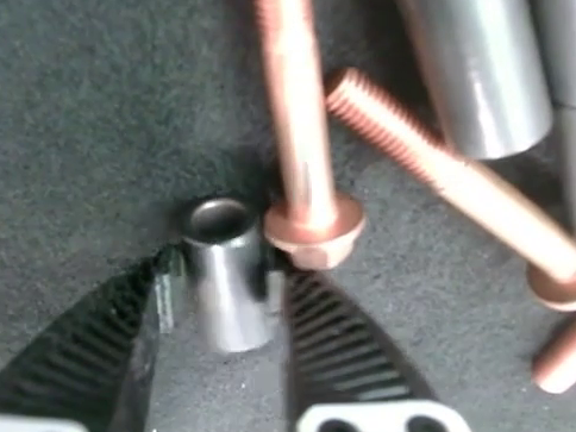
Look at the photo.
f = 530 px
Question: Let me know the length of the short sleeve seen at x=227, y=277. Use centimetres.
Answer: 3.7 cm

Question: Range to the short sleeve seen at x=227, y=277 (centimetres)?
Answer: 11.7 cm

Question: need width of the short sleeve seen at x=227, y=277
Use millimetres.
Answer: 20 mm

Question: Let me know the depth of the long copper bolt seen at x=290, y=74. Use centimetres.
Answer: 9.6 cm

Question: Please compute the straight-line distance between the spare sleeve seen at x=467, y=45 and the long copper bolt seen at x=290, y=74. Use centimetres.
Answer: 2.9 cm

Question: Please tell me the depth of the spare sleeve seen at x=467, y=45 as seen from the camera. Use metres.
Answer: 0.084 m

